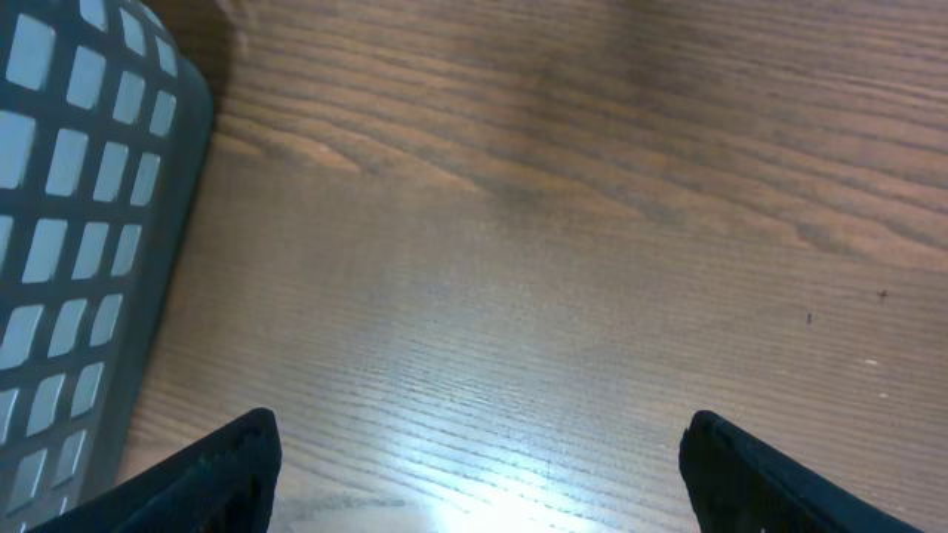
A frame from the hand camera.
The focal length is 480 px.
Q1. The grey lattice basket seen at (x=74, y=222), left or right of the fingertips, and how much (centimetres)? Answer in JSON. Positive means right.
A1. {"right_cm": -17.1}

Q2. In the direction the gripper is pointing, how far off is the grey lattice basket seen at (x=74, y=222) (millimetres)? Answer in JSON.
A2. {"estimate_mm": 118}

